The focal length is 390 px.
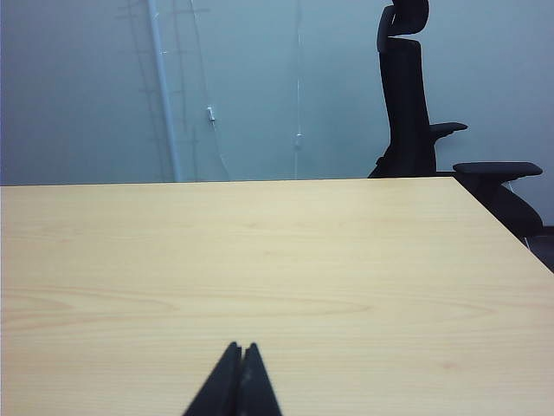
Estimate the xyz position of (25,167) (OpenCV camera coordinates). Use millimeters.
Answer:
(-1341, -204, 2068)

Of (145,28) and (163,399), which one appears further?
(145,28)

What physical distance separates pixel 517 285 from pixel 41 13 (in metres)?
2.154

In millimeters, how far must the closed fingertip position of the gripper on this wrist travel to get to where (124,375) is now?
282

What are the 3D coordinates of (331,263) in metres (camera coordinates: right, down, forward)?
(0.061, 0.069, 0.479)

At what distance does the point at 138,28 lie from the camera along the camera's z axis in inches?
71.70

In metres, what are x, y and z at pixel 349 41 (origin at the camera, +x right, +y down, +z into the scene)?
(0.309, -0.760, 1.815)

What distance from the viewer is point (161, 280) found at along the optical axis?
0.456 m

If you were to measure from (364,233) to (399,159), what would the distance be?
36.65 inches

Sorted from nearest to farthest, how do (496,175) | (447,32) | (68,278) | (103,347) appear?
(103,347) → (68,278) → (496,175) → (447,32)

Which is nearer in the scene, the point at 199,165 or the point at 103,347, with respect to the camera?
the point at 103,347

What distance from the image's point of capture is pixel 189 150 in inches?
81.53

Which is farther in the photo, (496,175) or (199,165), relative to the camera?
(199,165)

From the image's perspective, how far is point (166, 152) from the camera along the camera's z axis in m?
2.072

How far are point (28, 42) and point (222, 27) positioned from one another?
3.015ft

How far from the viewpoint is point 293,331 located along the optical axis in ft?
1.212

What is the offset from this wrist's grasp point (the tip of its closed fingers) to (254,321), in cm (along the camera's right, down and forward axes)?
(-1.8, 7.5, 28.9)

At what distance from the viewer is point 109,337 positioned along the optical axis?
37.1cm

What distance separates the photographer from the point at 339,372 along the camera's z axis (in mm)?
323

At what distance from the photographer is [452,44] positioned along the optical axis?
1.771 metres

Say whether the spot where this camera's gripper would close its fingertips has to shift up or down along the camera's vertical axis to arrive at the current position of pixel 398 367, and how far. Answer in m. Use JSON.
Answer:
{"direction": "down", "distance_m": 0.096}

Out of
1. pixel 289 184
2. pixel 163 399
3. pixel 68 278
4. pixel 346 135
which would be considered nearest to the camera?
pixel 163 399

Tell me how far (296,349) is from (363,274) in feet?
0.467

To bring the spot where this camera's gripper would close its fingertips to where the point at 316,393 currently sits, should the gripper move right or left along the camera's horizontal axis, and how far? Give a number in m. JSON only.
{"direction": "right", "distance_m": 0.035}

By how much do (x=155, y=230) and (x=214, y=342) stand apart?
0.269 metres

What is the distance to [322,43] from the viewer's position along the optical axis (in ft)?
5.995

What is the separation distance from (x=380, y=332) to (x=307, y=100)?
1697 mm
